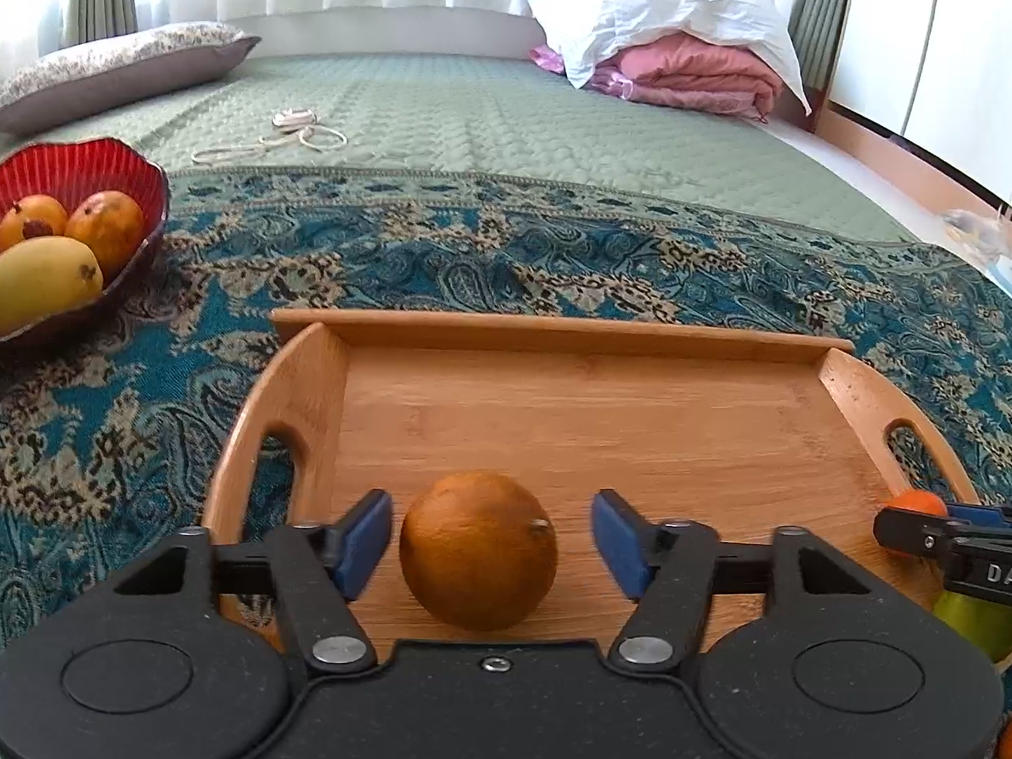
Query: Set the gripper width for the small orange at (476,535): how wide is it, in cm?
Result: Approximately 4.3 centimetres.
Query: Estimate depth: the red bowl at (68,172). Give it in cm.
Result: 29.5 centimetres.
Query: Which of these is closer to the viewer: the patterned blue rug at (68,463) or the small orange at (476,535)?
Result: Going with the small orange.
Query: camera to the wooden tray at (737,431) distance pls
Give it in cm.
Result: Somewhere near 25.4 centimetres.
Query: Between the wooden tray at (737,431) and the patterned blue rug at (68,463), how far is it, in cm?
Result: My estimate is 33.9 centimetres.
